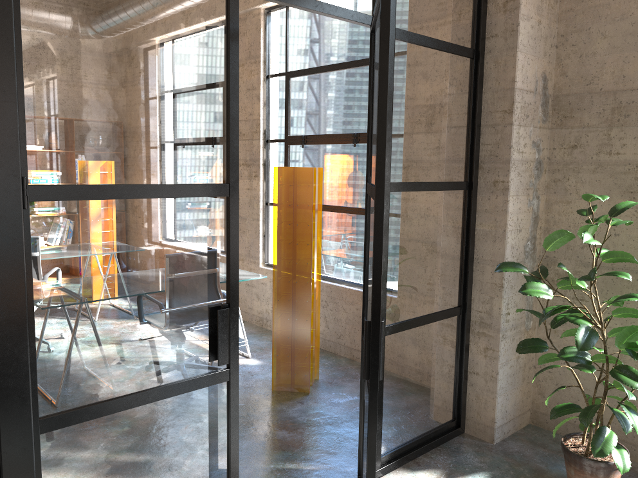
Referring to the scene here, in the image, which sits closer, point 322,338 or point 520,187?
point 520,187

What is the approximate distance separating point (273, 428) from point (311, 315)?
934 millimetres

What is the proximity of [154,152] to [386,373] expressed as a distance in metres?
1.73

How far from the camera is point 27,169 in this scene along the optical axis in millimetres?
1750

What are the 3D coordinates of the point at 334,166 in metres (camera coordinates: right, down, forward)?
(0.14, -0.63, 5.00)

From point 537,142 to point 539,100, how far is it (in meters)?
0.24

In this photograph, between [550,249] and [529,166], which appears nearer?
[550,249]

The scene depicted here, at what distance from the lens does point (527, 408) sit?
369 cm

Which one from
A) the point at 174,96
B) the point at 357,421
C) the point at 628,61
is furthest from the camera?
the point at 357,421

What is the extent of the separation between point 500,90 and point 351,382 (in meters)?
2.39

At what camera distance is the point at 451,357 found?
3.46 m

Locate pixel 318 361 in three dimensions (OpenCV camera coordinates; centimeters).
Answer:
(-1, 95, 443)

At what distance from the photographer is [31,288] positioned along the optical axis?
5.84 ft

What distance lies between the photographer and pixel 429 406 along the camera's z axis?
3356 millimetres

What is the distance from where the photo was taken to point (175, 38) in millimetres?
2031

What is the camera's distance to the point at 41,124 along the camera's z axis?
1.76 m

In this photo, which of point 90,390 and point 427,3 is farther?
point 427,3

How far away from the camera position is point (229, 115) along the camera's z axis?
7.23ft

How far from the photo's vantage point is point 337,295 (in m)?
4.99

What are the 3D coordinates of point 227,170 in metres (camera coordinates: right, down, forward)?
(-0.36, -0.27, 2.24)

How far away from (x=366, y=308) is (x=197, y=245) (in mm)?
929

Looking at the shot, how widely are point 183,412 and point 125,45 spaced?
137cm

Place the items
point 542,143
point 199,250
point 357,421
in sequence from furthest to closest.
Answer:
point 357,421 > point 542,143 > point 199,250
